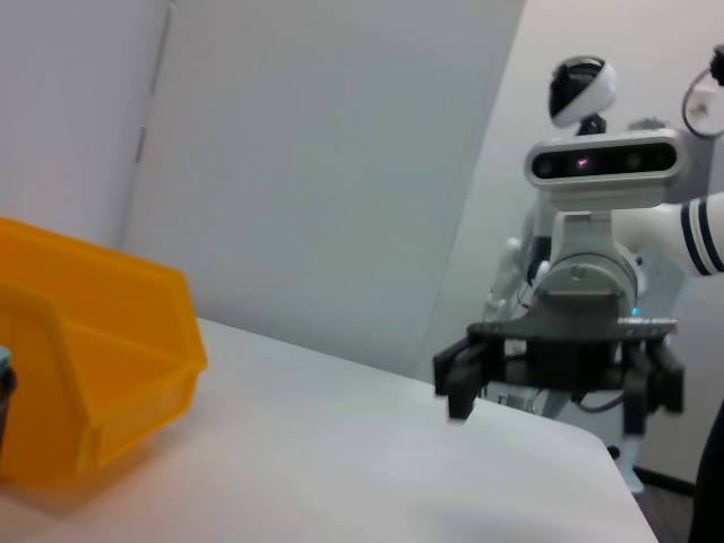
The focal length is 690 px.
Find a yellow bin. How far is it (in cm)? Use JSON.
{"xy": [92, 362], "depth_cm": 50.6}
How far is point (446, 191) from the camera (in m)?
0.82
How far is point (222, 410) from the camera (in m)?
0.58
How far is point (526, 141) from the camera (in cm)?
264.8
